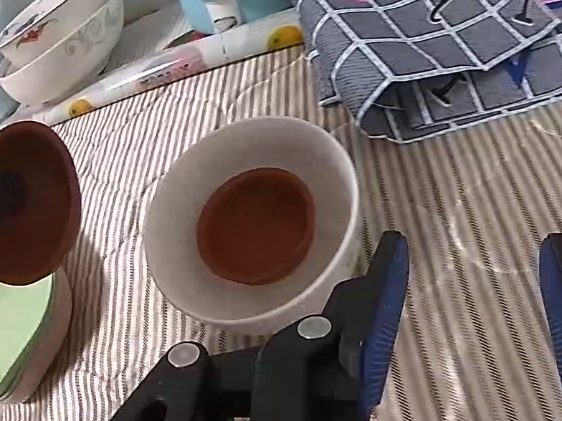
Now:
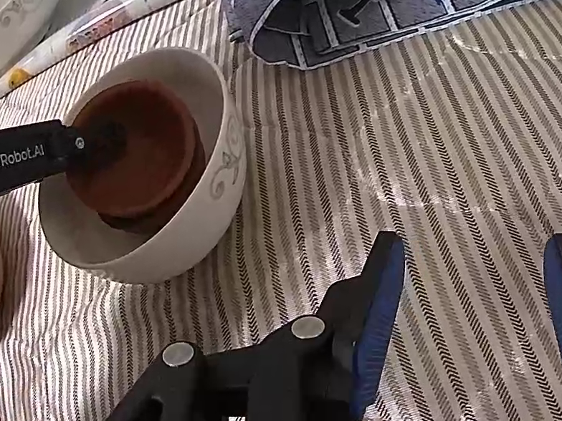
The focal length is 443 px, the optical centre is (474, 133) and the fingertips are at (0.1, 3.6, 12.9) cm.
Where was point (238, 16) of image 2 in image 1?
[342, 89]
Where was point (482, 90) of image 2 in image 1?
[561, 172]
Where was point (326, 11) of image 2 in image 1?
[419, 89]
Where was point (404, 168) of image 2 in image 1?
[500, 240]
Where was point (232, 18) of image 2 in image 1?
[329, 88]
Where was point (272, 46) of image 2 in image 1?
[374, 121]
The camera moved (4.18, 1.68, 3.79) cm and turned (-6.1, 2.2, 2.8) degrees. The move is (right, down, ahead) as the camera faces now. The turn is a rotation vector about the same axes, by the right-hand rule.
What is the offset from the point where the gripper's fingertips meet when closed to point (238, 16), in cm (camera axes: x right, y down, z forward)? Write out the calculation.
In image 1: (342, 89)
Lens distortion: too large to triangulate
Depth ≈ 22.8 cm
Right of the camera ≈ -14.0 cm
Down from the camera ≈ -6.9 cm
Offset = (right, down, depth) - fingertips = (-14.0, -6.9, 22.8) - (0.1, 3.6, 12.9) = (-14.1, -10.5, 9.9) cm
Would the fingertips close on that exact spot? no
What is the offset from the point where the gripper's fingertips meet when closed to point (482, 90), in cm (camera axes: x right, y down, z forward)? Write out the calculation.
In image 1: (561, 172)
Lens distortion: small
Without the rotation = (561, 172) rotated by (6.1, -2.2, -2.8) degrees = (544, 121)
Parallax in x = 544 - 482 = 62 px
Pixels from centre = 544 - 474 = 70 px
Depth = (focal length × move right - pixels from centre × move ahead) / parallax = (443 × 4.18 - 70 × 3.79) / 62 = (1851.74 - 265.3) / 62 = 1586.44 / 62 = 25.6 cm
Right of the camera = (x - centre x) × depth / focal length = (482 - 474) × 25.6 / 443 = 0.5 cm
Down from the camera = (y - centre y) × depth / focal length = (90 - 133) × 25.6 / 443 = -2.5 cm
Offset = (right, down, depth) - fingertips = (0.5, -2.5, 25.6) - (0.1, 3.6, 12.9) = (0.4, -6.1, 12.7) cm
Would the fingertips close on that exact spot? no
